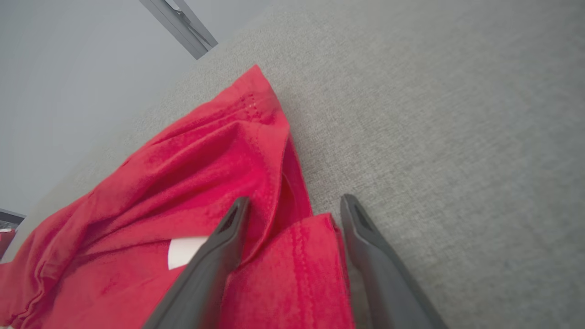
1. What is the distance between the camera and the point at (x=447, y=144)?
a. 175 mm
b. 341 mm
c. 90 mm
c. 90 mm
2. Compared with the point at (x=286, y=48), is the garment at (x=206, y=150) closer to the camera?
a. Yes
b. No
a. Yes
3. i need the depth for the point at (x=453, y=65)
a. 105 mm
b. 72 mm
a. 105 mm
4. What's the depth to the point at (x=357, y=145)?
a. 238 mm
b. 1105 mm
c. 111 mm
d. 513 mm
c. 111 mm
